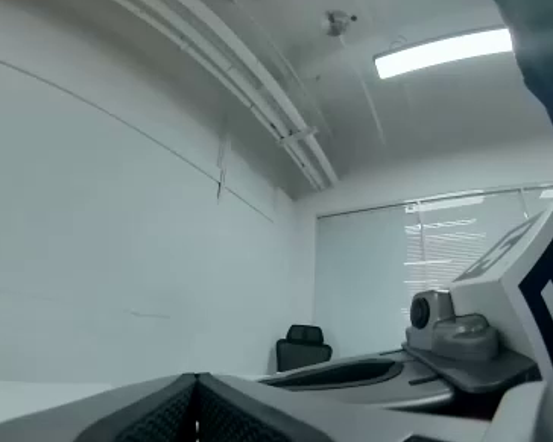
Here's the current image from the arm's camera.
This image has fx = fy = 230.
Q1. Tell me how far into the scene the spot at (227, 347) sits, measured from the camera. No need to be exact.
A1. 1.5 meters

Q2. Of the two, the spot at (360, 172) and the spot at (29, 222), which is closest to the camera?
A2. the spot at (29, 222)

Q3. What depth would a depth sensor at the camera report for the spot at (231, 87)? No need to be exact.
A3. 1.6 meters

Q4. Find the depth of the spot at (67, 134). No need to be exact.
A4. 0.8 meters

